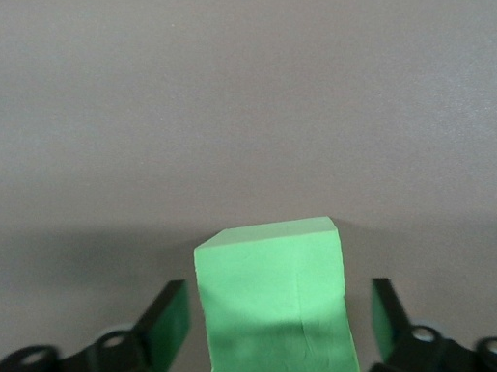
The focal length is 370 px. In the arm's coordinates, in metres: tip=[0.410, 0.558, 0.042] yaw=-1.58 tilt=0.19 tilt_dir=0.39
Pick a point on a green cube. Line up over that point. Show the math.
Green cube: pixel (274, 302)
Spot straight below the gripper: (280, 288)
Offset right in the picture ≈ 0.000 m
Offset up in the picture ≈ 0.000 m
Picture right, in the arm's axes = (cos(yaw), sin(yaw)) = (cos(-1.58), sin(-1.58)) = (-0.009, -1.000)
Picture up, in the arm's axes = (-sin(yaw), cos(yaw)) = (1.000, -0.009)
Move = offset right × picture right + offset up × picture up = 0.000 × (-0.009, -1.000) + 0.000 × (1.000, -0.009) = (0.000, 0.000) m
Goal = tip + move = (0.410, 0.558) + (0.000, 0.000) = (0.410, 0.558) m
Distance to move = √(0.000² + 0.000²) = 0.000 m
Lined up to begin with (within 0.02 m)? 0.000 < 0.02, so yes
